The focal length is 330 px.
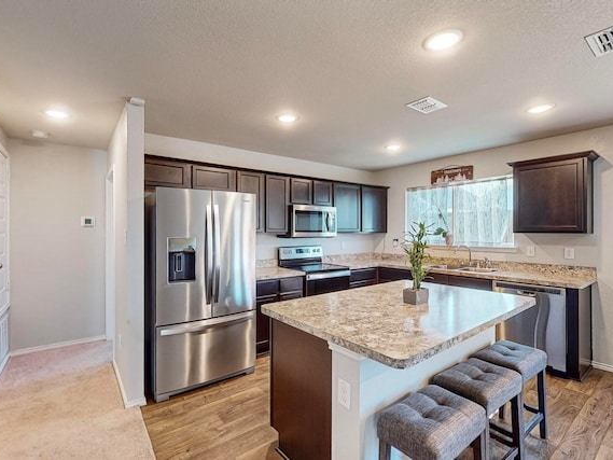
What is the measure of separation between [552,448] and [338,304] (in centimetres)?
162

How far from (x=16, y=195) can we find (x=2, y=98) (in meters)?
1.60

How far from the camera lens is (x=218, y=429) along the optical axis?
2.32 metres

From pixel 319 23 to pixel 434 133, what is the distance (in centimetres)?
224

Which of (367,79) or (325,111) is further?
(325,111)

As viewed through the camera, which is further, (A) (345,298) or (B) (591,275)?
(B) (591,275)

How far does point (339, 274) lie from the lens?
425cm

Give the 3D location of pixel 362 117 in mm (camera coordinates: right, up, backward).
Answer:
(521, 1037, -3034)

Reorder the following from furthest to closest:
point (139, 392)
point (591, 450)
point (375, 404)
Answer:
point (139, 392) → point (591, 450) → point (375, 404)

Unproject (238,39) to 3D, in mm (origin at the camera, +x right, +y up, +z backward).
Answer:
(-368, 1038, -1800)

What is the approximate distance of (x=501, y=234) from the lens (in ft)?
13.3

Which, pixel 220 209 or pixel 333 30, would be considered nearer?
pixel 333 30

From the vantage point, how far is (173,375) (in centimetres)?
278

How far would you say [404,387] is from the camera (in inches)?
66.7

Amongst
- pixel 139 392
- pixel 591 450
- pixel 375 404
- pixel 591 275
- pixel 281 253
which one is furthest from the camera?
pixel 281 253

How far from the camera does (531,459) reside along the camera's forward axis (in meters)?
1.94

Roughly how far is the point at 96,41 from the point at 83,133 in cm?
205

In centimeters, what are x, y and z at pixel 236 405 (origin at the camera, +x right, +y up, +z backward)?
(-56, -140, -264)

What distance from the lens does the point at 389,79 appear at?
2.24m

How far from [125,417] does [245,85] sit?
2608 mm

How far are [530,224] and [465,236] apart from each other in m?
1.03

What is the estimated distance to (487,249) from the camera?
4168 millimetres

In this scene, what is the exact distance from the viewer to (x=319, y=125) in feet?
10.7
